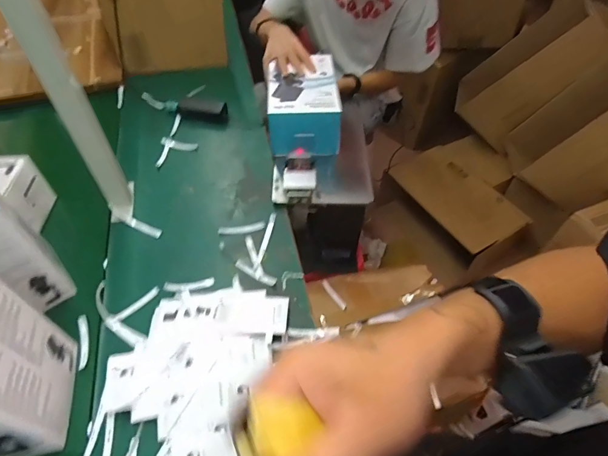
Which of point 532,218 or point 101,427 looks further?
point 532,218

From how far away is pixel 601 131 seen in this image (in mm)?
1346

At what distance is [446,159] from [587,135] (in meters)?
0.471

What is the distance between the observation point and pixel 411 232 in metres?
1.659

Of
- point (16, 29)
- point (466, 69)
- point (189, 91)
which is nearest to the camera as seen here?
point (16, 29)

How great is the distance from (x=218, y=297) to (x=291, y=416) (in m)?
0.506

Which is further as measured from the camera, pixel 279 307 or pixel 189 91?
pixel 189 91

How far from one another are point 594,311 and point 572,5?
58.70 inches

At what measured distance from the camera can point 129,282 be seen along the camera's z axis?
689 mm

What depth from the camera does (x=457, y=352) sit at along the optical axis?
0.737ft

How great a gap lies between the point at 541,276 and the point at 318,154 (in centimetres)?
61.1

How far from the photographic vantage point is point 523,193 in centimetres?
151.9

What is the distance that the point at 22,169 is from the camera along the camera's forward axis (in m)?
0.710

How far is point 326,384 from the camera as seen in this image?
195mm

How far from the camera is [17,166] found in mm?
712

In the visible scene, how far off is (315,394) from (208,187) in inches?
27.90

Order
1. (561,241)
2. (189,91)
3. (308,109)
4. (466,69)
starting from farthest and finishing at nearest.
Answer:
(466,69)
(561,241)
(189,91)
(308,109)

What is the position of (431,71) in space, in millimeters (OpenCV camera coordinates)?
(561, -689, 1732)

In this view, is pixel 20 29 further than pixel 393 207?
No

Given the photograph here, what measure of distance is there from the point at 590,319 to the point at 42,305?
2.358 feet

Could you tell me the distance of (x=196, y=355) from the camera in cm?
58.7

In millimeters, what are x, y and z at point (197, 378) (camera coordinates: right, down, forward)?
(-158, 223, 573)

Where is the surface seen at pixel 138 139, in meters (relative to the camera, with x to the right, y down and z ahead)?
(-0.396, -0.211, 0.921)
